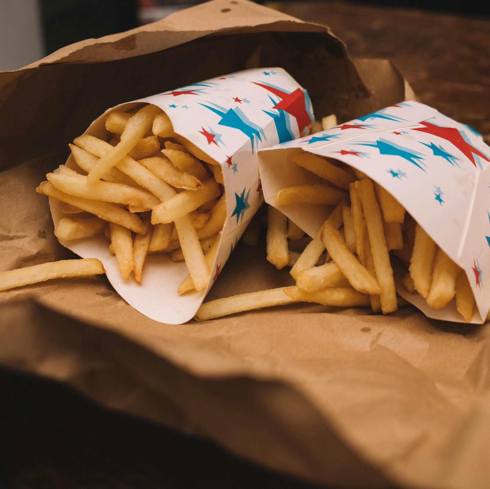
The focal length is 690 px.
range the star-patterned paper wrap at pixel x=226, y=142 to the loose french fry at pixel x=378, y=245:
8.9 centimeters
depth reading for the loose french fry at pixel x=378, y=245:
33.1 centimeters
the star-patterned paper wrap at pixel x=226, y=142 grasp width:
9.4 centimeters
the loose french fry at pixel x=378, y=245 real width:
0.7 centimeters
